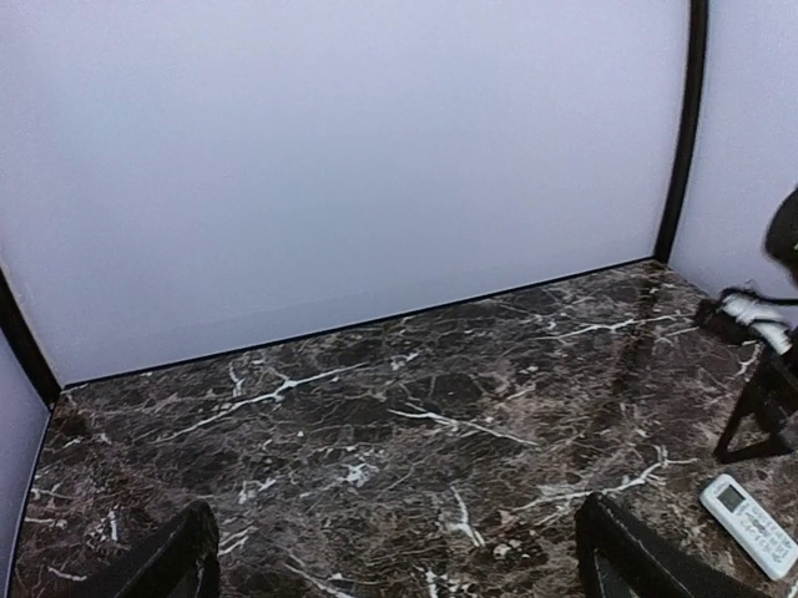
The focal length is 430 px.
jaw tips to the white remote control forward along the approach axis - 13.1 cm
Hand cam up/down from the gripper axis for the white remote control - down
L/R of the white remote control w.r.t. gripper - right
